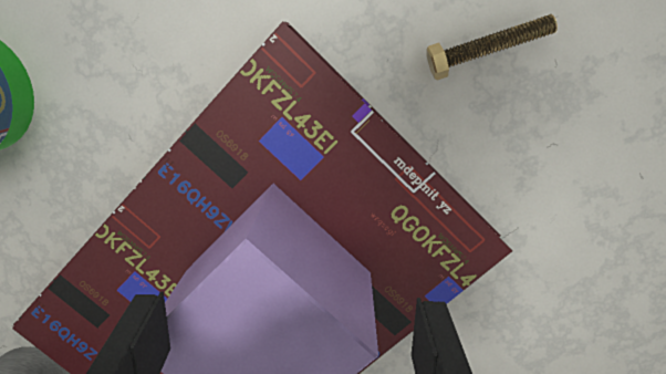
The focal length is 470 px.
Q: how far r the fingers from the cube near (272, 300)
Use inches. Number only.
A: 0.4
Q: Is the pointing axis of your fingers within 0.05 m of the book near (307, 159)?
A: yes
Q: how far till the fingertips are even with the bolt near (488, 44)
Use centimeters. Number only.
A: 7.2
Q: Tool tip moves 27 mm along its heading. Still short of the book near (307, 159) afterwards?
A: yes
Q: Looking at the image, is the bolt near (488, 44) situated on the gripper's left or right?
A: right
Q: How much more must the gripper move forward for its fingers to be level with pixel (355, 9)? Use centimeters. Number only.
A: 8.4
